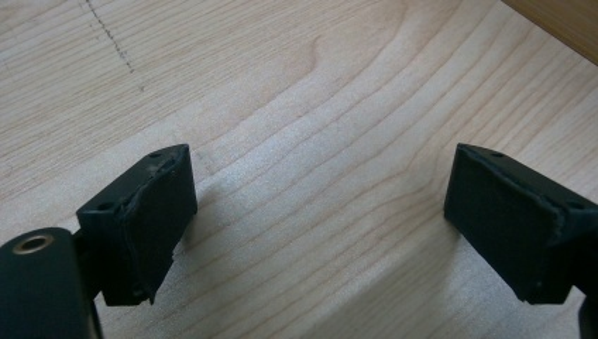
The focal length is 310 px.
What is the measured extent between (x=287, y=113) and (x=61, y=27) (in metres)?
0.11

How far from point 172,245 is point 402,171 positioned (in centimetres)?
7.5

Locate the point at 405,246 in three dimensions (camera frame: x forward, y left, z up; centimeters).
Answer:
(9.5, -3.3, -2.4)

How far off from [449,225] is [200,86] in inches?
4.01

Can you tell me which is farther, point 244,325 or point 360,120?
point 360,120

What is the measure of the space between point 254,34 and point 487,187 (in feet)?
0.35

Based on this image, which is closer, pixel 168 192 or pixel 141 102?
pixel 168 192

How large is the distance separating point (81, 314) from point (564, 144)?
0.15 meters

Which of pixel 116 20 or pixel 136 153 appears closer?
pixel 136 153

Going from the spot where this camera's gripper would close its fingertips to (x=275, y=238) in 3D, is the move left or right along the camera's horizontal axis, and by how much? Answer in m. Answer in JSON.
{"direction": "left", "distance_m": 0.017}

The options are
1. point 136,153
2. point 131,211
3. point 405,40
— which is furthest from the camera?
point 405,40

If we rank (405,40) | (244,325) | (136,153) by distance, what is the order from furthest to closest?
(405,40) > (136,153) > (244,325)

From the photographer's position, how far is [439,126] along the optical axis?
0.369 ft

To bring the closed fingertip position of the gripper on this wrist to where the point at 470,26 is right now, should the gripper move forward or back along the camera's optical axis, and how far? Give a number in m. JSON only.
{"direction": "forward", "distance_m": 0.022}

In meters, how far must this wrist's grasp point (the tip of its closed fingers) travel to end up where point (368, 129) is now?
0.02

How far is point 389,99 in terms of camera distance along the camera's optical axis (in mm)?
117

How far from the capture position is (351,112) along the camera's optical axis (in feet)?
0.38

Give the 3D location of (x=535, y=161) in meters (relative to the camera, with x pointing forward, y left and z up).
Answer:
(0.107, -0.083, 0.003)

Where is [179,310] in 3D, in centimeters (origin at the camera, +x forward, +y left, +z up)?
(8.7, 3.4, -4.0)

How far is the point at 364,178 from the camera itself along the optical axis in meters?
0.10

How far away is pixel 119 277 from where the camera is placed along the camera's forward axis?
6.3 centimetres

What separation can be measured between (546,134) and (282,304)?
0.364 feet

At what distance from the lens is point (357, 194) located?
102 millimetres

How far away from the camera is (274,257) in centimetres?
9.3

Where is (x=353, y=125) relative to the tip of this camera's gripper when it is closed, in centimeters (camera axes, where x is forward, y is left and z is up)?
(0.1, -1.0, 1.8)

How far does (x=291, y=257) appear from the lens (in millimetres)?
93

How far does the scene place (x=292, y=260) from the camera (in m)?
0.09
